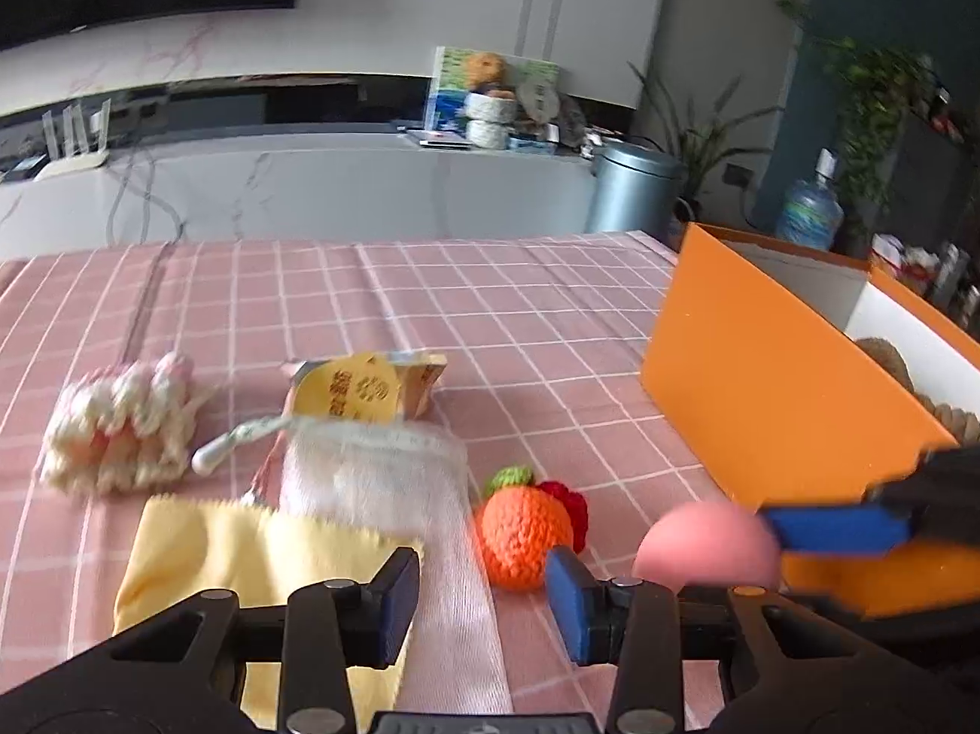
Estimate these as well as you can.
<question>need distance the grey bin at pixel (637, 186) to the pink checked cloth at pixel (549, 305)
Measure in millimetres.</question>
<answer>approx. 1157 millimetres</answer>
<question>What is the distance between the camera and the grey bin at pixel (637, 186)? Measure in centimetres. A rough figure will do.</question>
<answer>approx. 139 centimetres</answer>
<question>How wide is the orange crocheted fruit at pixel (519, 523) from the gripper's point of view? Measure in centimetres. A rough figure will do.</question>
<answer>approx. 4 centimetres</answer>
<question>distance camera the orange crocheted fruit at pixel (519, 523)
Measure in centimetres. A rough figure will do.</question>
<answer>approx. 21 centimetres</answer>
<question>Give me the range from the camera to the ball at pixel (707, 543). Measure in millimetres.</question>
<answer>approx. 161 millimetres</answer>
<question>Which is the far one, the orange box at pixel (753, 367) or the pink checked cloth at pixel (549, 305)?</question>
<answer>the pink checked cloth</answer>
